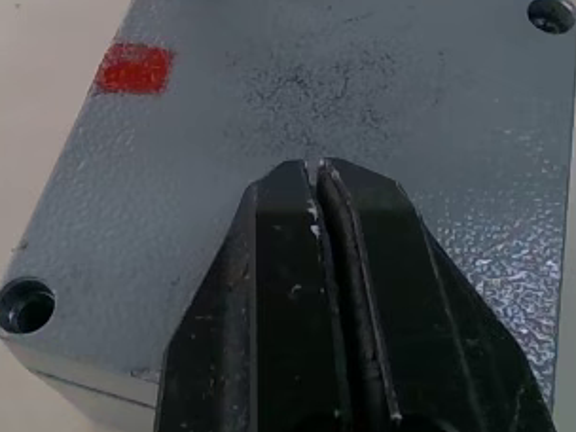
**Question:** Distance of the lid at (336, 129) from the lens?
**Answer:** about 10.8 centimeters

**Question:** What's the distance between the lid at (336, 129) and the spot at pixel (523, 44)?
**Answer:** about 3.4 centimeters

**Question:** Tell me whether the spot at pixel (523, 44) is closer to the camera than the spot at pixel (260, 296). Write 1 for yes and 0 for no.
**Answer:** 0

